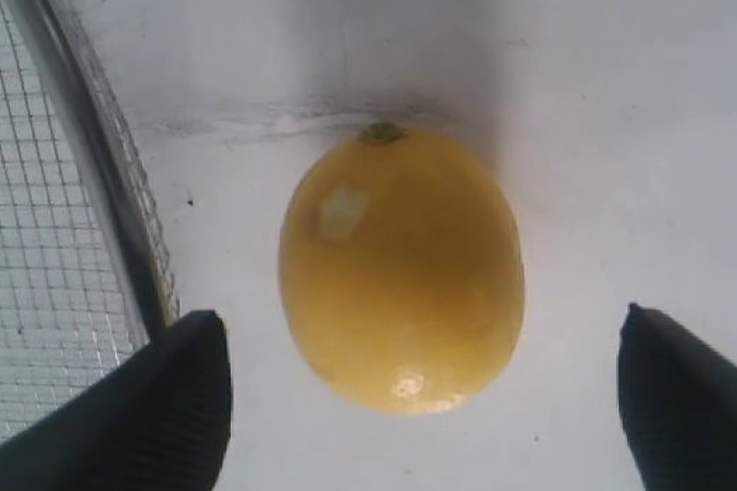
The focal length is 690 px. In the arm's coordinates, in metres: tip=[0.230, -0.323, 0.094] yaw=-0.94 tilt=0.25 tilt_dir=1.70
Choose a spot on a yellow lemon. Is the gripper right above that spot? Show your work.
Yellow lemon: at (401, 268)
Where the gripper would land: (438, 326)
Error right in the picture ~ -0.007 m
Error up in the picture ~ 0.010 m
Picture right, in the arm's axes = (cos(yaw), sin(yaw)) = (cos(-0.94), sin(-0.94)) = (0.590, -0.808)
Picture up, in the arm's axes = (-sin(yaw), cos(yaw)) = (0.808, 0.590)
Move = error right * picture right + error up * picture up = -0.007 * (0.590, -0.808) + 0.010 * (0.808, 0.590) = (0.004, 0.012) m
Goal = tip + move = (0.230, -0.323) + (0.004, 0.012) = (0.234, -0.311) m
Length of the move = sqrt(0.004**2 + 0.012**2) = 0.013 m
Lined up (within 0.02 m)? 0.013 < 0.02, so yes
